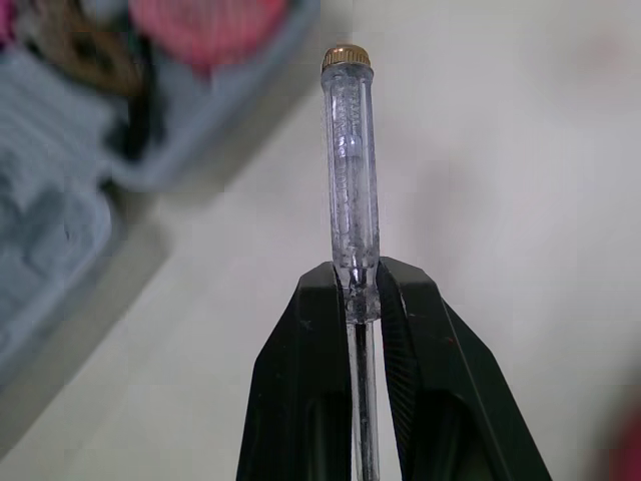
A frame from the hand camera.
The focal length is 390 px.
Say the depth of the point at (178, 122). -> 15.9 cm
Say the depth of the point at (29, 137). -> 15.1 cm
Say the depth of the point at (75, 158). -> 15.0 cm
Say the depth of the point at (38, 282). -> 14.5 cm
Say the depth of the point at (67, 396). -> 14.6 cm
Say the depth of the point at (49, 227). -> 14.9 cm
